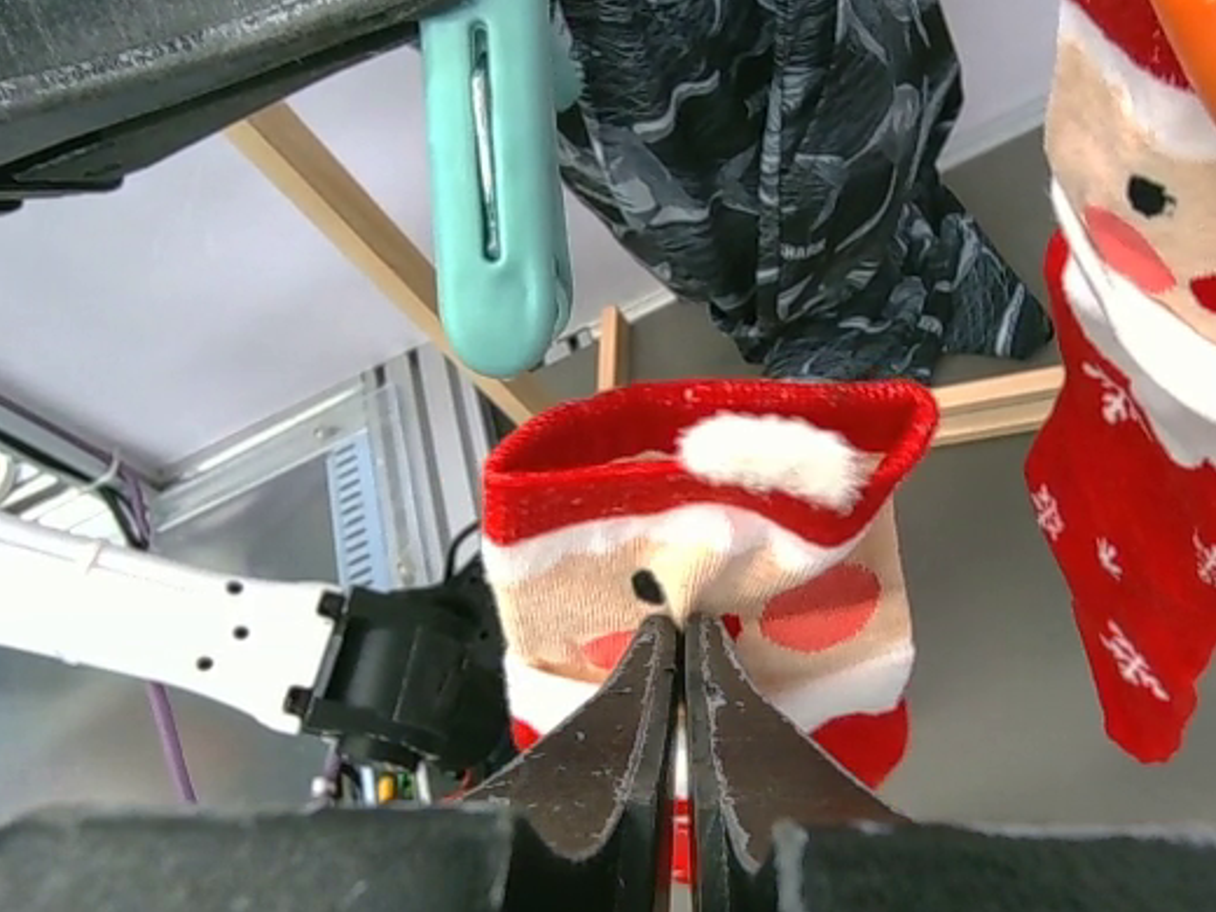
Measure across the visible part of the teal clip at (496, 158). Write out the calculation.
Physical size ≈ 1.4 cm
Edge pixels: (431, 163), (555, 155)
Size in pixels = √((555 - 431)² + (163 - 155)²) = 124 px
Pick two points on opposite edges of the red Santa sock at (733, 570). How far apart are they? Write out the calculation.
Physical size ≈ 6.8 cm
Edge pixels: (485, 547), (904, 586)
Size in pixels = √((904 - 485)² + (586 - 547)²) = 421 px
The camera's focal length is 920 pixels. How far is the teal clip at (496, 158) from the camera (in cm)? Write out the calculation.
Distance = focal length × physical size / size in pixels = 920 × 1.4 / 124 = 10.4 cm
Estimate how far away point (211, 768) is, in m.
0.61
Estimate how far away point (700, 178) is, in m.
0.38
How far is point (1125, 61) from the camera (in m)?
0.11
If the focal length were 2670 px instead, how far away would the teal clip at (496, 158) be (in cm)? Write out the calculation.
Distance = focal length × physical size / size in pixels = 2670 × 1.4 / 124 = 30.1 cm
